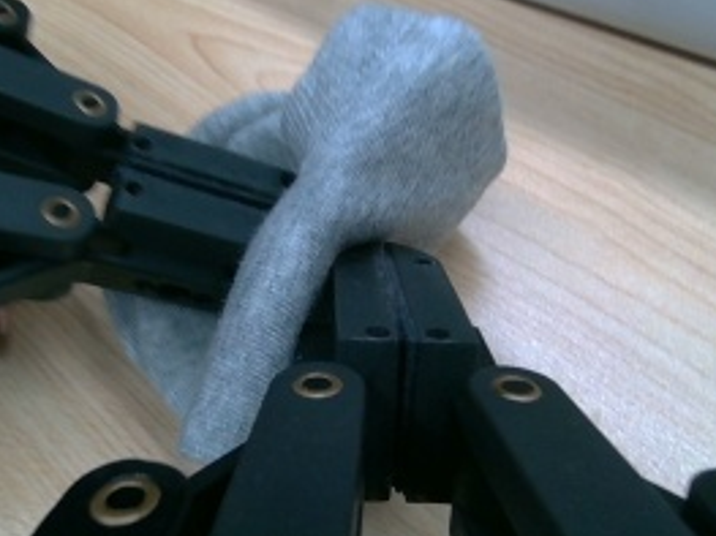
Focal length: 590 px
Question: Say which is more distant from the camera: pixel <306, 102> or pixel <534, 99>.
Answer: Depth comparison of pixel <306, 102> and pixel <534, 99>: the farther is pixel <534, 99>.

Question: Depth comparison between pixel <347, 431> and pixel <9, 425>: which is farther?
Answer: Between pixel <347, 431> and pixel <9, 425>, the more distant from the lens is pixel <9, 425>.

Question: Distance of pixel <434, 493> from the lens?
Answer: The distance between the lens and pixel <434, 493> is 78 millimeters.

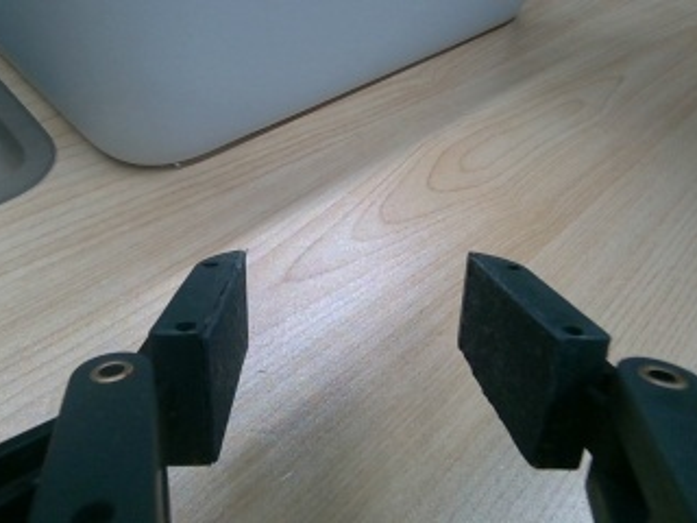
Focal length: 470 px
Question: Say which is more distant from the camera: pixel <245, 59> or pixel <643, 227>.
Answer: Depth comparison of pixel <245, 59> and pixel <643, 227>: the farther is pixel <643, 227>.

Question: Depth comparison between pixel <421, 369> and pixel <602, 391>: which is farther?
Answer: Between pixel <421, 369> and pixel <602, 391>, the more distant from the lens is pixel <421, 369>.

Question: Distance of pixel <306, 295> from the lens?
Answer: The distance between the lens and pixel <306, 295> is 150 millimeters.

